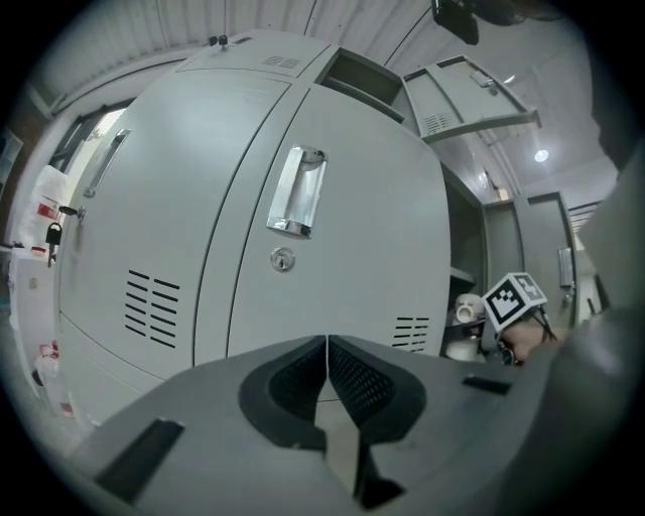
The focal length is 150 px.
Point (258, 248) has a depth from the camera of 12.5 cm.
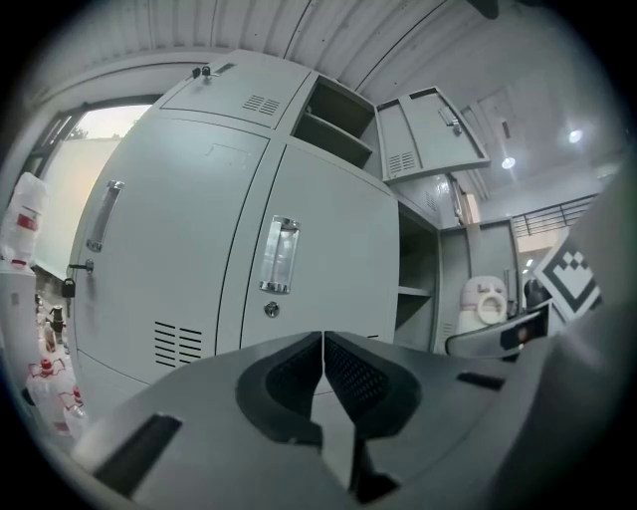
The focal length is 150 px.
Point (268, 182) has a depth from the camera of 21.2 cm.
